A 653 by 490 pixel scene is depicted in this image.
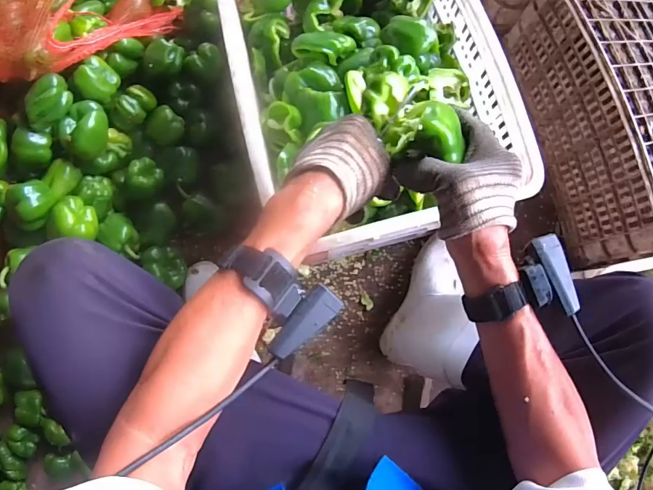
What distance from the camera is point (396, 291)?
0.774 metres

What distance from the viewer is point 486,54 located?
0.549m

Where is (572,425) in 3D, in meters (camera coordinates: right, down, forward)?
(0.201, 0.144, 0.301)

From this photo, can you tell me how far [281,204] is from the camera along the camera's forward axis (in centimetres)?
34.4

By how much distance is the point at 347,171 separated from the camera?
34.9 cm

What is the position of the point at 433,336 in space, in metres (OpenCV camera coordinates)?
(0.143, 0.120, 0.575)

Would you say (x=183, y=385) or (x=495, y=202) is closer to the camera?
(x=183, y=385)

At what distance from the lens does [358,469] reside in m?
0.362

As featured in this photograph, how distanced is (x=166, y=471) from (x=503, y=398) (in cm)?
26.8

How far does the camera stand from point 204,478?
345 millimetres

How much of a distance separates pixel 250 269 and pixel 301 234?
46 mm

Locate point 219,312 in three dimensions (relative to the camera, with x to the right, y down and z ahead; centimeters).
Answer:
(-7.5, 4.7, 30.5)

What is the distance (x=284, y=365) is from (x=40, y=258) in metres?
0.498

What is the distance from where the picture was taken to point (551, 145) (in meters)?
0.763

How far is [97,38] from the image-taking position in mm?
583

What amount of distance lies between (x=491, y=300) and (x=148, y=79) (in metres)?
0.652

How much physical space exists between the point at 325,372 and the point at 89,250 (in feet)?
1.699

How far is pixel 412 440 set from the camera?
37.1cm

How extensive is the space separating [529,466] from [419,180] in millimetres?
253
